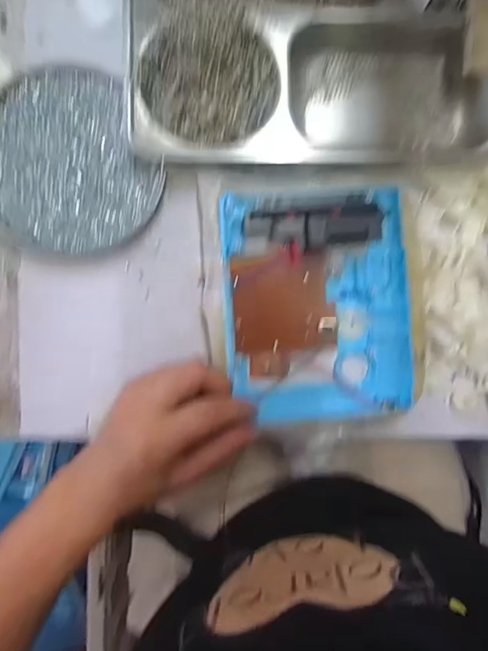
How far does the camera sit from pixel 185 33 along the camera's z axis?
0.27 m

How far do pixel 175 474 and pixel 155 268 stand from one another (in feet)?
0.50

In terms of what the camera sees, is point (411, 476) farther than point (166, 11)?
Yes

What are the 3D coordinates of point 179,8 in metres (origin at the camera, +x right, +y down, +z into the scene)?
(-0.046, -0.223, 0.272)

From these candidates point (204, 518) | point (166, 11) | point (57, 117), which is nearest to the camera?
point (166, 11)

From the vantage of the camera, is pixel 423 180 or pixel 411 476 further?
pixel 411 476

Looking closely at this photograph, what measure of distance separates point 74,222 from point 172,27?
0.519ft

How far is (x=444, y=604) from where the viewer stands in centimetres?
20.3

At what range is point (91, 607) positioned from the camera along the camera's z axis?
64.1 centimetres

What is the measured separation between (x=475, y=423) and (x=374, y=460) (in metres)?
0.12

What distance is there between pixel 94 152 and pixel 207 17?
0.421 ft

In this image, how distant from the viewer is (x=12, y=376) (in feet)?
1.13

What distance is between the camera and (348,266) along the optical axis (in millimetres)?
306

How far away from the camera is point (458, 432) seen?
1.141ft

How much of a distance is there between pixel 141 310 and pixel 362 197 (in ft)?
0.63

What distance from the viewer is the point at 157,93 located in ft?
0.91

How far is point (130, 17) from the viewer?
0.898 ft

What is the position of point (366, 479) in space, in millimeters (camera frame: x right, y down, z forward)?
(122, 149, 421)

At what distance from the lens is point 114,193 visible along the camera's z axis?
32.0 centimetres

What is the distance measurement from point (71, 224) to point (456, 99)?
322 mm

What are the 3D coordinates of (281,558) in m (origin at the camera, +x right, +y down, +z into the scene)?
(0.024, 0.139, 0.270)

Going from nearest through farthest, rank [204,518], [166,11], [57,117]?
[166,11], [57,117], [204,518]

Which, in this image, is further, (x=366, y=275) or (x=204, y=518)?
(x=204, y=518)
